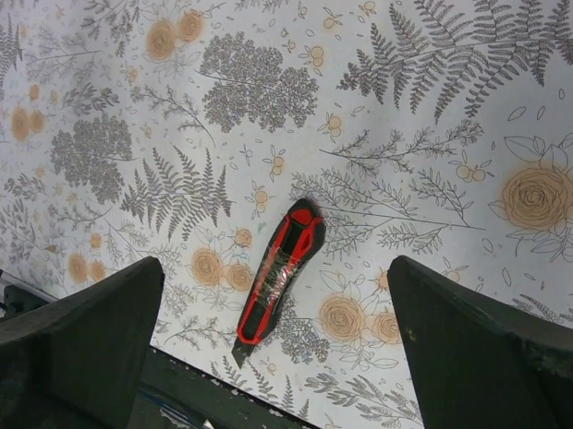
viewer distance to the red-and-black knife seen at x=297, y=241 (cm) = 33.5
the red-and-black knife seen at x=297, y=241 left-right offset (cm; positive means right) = +1.7
